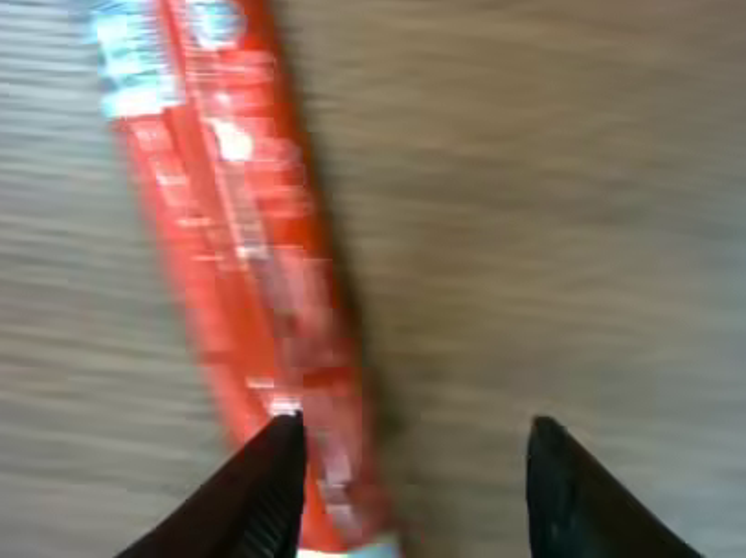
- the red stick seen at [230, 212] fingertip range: 0.05 meters
